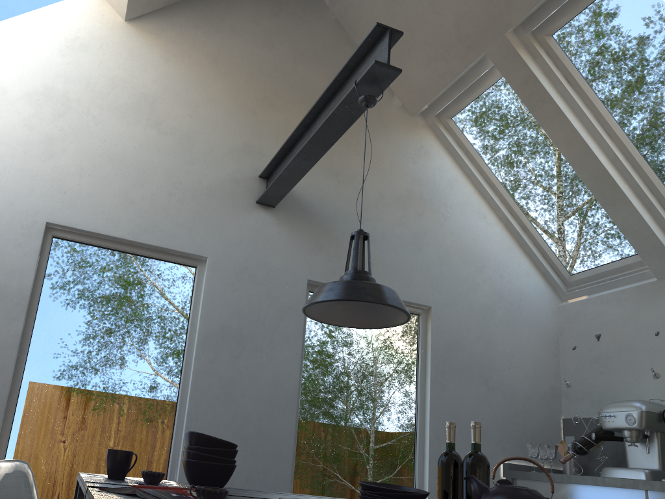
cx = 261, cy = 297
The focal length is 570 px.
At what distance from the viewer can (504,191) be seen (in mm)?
4441

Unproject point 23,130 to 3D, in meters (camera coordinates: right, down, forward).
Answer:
(-1.43, -1.01, 3.41)

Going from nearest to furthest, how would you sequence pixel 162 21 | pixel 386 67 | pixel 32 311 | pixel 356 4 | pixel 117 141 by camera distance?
pixel 386 67 < pixel 32 311 < pixel 117 141 < pixel 162 21 < pixel 356 4

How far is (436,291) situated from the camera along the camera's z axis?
4.16m

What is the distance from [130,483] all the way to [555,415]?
137 inches

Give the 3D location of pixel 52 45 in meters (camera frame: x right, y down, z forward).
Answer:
(-1.31, -1.60, 3.60)

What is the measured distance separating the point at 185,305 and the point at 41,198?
41.6 inches

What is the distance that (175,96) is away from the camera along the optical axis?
381 centimetres

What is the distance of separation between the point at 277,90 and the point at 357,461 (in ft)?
8.66

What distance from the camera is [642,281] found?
12.8 feet

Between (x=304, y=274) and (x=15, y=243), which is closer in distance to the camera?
(x=15, y=243)

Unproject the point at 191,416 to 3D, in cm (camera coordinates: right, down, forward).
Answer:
(-42, 70, 336)

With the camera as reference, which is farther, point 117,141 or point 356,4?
point 356,4

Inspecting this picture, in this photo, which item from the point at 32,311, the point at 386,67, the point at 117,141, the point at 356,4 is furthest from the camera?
the point at 356,4

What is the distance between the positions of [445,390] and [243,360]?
4.90 ft

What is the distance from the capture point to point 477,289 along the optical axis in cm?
429

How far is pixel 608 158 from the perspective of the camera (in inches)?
142

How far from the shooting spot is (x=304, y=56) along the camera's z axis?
4.25m

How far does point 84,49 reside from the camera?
144 inches

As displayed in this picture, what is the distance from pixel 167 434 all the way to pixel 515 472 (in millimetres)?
2368

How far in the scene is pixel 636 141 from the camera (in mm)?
3519

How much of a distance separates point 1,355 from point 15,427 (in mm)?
403

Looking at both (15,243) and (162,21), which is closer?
(15,243)
